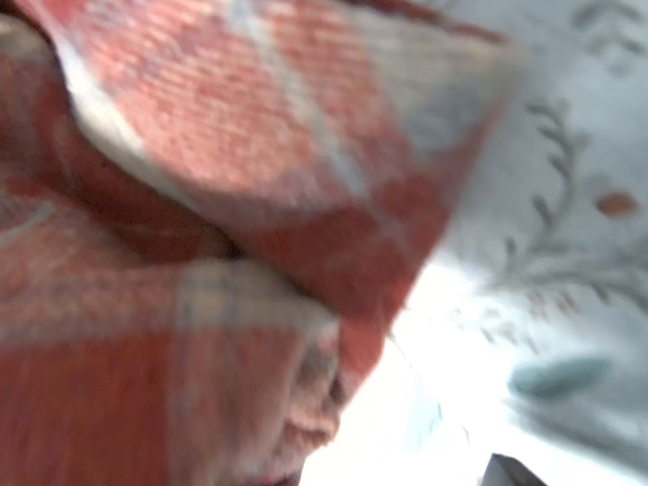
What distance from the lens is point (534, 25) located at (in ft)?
0.243

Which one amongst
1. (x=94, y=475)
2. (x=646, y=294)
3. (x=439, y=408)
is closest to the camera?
(x=94, y=475)

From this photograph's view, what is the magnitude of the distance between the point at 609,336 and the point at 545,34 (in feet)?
0.200

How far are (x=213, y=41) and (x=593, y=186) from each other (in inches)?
2.93

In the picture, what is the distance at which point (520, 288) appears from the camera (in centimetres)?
9.3

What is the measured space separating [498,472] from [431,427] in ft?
0.091

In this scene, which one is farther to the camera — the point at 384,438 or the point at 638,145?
the point at 384,438

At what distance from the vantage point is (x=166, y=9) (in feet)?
0.203

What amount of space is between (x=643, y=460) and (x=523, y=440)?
0.025 meters

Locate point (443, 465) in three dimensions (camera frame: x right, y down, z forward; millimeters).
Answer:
(37, 64, 120)

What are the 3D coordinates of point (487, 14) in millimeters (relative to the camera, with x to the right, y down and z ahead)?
(30, -39, 75)

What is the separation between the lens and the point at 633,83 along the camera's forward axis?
71mm

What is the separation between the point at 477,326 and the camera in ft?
0.324

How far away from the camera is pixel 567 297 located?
0.291ft

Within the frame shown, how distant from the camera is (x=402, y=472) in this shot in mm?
130

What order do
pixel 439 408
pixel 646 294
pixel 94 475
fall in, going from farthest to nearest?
pixel 439 408
pixel 646 294
pixel 94 475

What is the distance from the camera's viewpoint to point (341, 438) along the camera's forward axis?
0.137 meters

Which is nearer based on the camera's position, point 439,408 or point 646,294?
point 646,294

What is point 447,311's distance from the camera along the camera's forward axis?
101 mm

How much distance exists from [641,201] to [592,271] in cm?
1.6

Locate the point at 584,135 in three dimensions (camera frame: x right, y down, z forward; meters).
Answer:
(0.049, -0.019, 0.076)

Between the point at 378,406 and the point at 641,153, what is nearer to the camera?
the point at 641,153

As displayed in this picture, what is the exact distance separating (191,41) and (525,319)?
0.088 m
